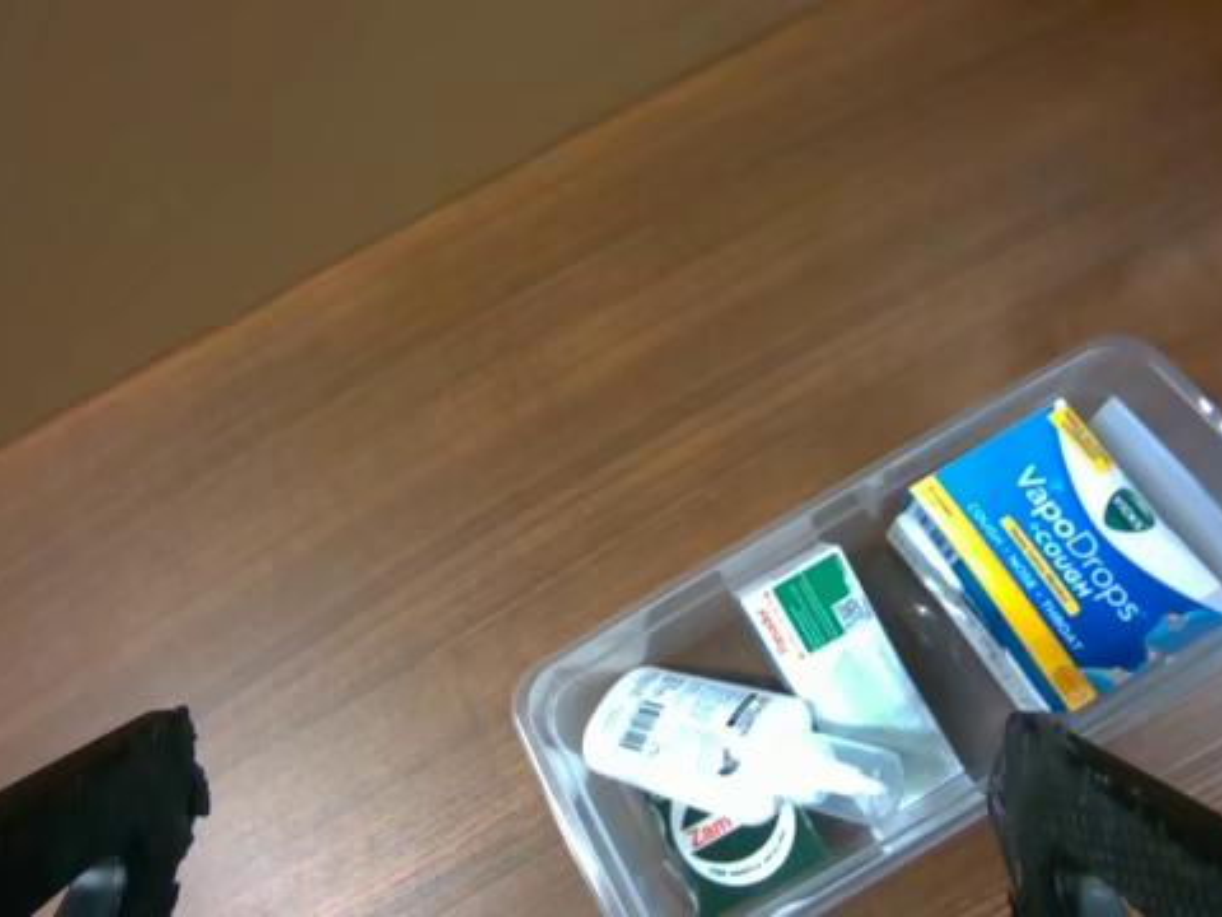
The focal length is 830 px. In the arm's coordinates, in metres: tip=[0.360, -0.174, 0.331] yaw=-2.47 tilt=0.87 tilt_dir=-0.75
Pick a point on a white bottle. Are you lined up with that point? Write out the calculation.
White bottle: pixel (714, 742)
Spot straight below the gripper: (713, 794)
Error right in the image ≈ 0.000 m
Error up in the image ≈ 0.021 m
Image right, in the arm's axes = (cos(yaw), sin(yaw)) = (cos(-2.47), sin(-2.47)) = (-0.783, -0.622)
Image up, in the arm's axes = (-sin(yaw), cos(yaw)) = (0.622, -0.783)
Move = error right × image right + error up × image up = 0.000 × (-0.783, -0.622) + 0.021 × (0.622, -0.783) = (0.013, -0.016) m
Goal = tip + move = (0.360, -0.174) + (0.013, -0.016) = (0.373, -0.190) m
Distance to move = √(0.013² + (-0.016)²) = 0.021 m
Lined up (within 0.02 m)? 0.021 ≥ 0.02, so no
